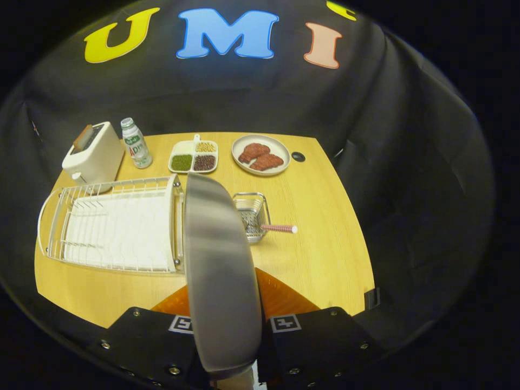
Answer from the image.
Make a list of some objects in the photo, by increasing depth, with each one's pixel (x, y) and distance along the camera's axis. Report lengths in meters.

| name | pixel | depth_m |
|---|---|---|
| white toaster | [99, 161] | 0.374 |
| white dish rack | [136, 225] | 0.404 |
| plastic bottle | [133, 138] | 0.404 |
| metal wire basket | [252, 207] | 0.452 |
| brown meat piece | [265, 161] | 0.552 |
| white divided dish | [183, 147] | 0.563 |
| brown meat piece | [252, 151] | 0.572 |
| white round plate | [277, 148] | 0.605 |

